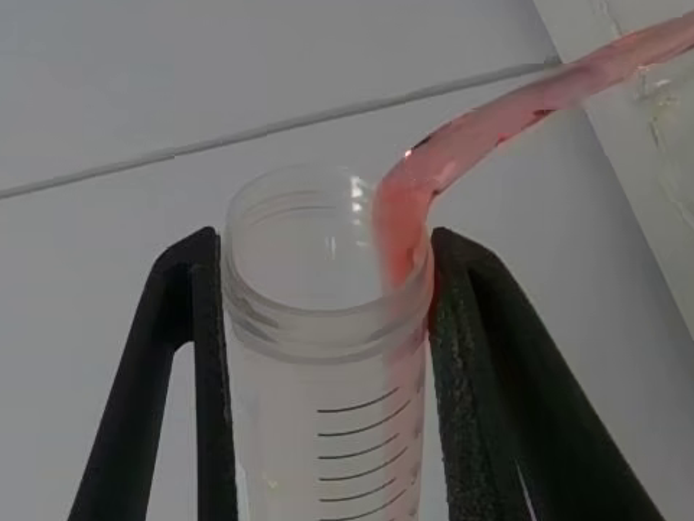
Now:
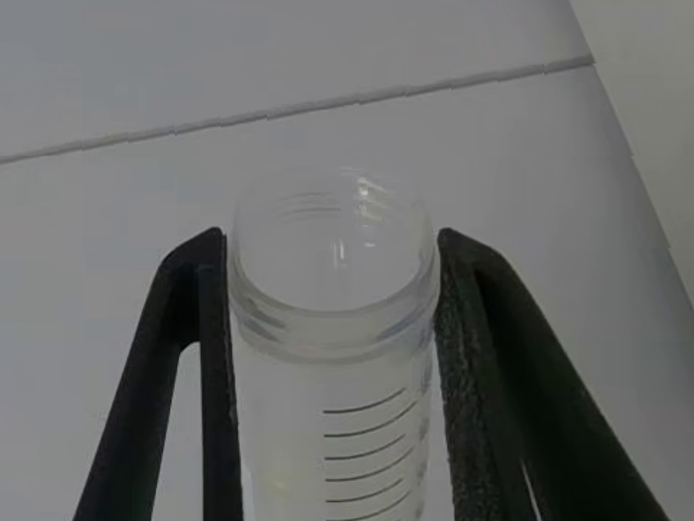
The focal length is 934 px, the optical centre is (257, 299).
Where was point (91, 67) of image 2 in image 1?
[61, 103]
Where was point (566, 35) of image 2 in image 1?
[532, 36]
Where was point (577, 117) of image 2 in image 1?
[552, 118]
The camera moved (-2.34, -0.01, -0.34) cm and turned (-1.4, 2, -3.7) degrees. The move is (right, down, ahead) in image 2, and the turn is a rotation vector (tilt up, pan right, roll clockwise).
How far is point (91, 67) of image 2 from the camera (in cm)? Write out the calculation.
Same point in image 1: (61, 103)
Lens distortion: small
With the camera's turn undone = (61, 103) rotated by (1.4, -2, 3.7) degrees = (40, 64)
Parallax in x = 40 - 91 = -51 px
Pixels from centre = 40 - 257 = -217 px
Depth = (focal length * move right - pixels from centre * move ahead) / parallax = (934 * (-2.34) - (-217) * (-0.34)) / (-51) = (-2185.56 - 73.78) / (-51) = -2259.34 / (-51) = 44.3 cm
